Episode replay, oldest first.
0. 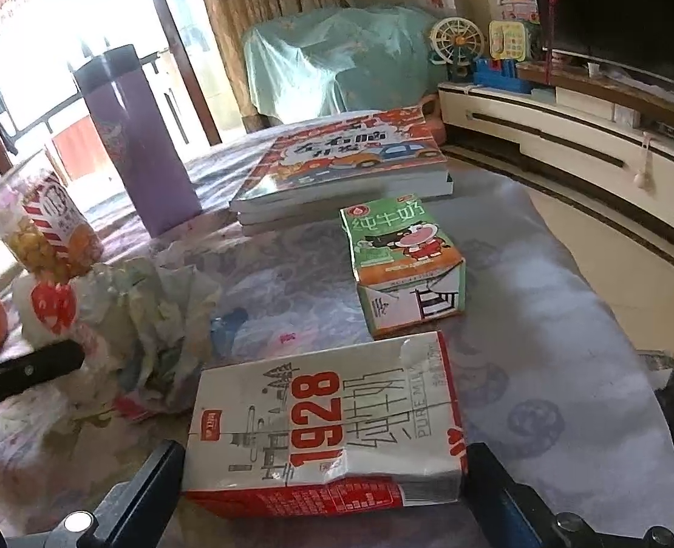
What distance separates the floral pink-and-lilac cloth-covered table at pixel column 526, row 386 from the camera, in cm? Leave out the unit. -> 12.6
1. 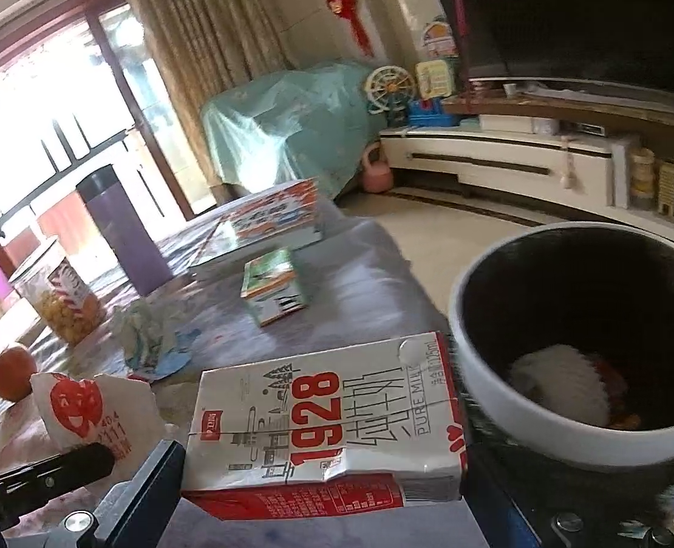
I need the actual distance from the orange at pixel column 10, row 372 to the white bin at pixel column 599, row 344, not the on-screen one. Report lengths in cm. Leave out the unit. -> 71.1
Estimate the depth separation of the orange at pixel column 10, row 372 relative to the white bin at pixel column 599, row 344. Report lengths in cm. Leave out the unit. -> 11.8
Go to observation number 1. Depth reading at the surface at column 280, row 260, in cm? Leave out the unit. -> 34.0
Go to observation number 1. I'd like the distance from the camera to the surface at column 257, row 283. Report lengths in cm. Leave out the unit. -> 31.7
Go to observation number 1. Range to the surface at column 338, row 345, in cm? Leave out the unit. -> 24.8
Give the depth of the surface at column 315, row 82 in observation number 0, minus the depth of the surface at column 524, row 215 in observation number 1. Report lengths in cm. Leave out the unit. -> 22.1
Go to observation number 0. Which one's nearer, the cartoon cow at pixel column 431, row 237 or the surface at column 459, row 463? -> surface at column 459, row 463
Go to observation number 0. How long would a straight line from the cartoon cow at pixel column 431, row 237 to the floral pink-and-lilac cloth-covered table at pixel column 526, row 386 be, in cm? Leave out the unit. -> 8.1
